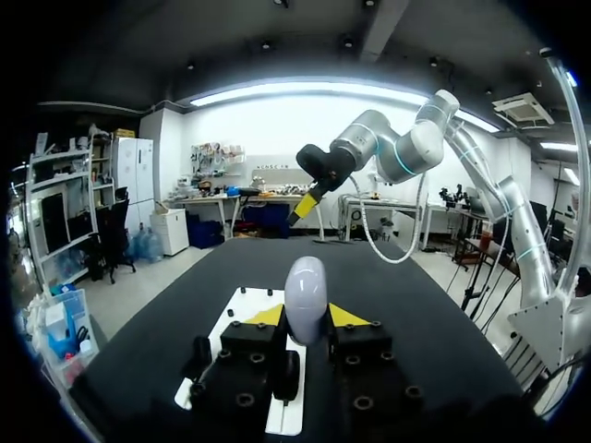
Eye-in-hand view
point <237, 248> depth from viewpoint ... 0.67 m.
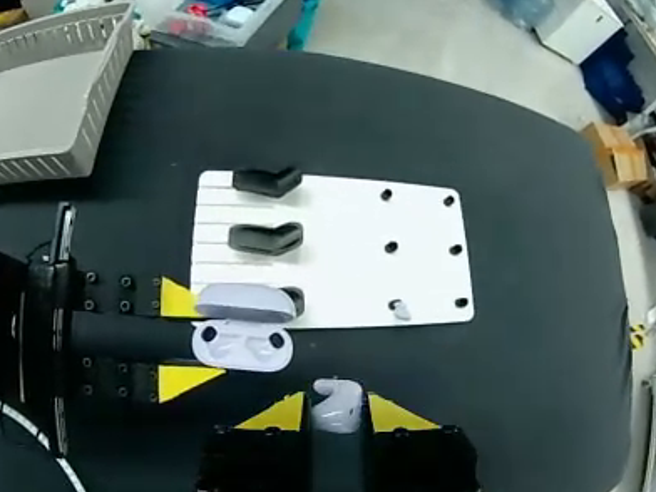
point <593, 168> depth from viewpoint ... 0.53 m.
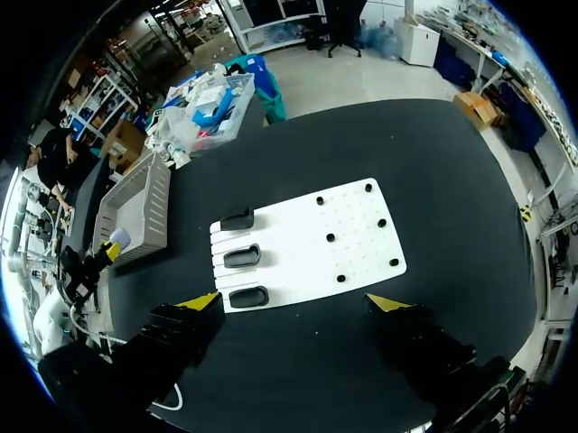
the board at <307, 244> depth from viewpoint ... 0.28 m.
